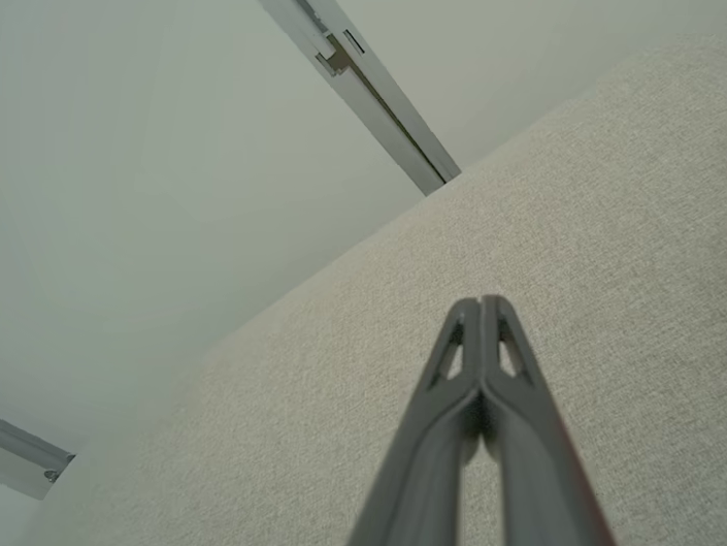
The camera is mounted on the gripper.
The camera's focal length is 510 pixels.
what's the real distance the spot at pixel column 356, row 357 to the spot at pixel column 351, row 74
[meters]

0.484

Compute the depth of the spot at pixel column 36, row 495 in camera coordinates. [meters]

1.093

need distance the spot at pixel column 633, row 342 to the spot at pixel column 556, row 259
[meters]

0.083

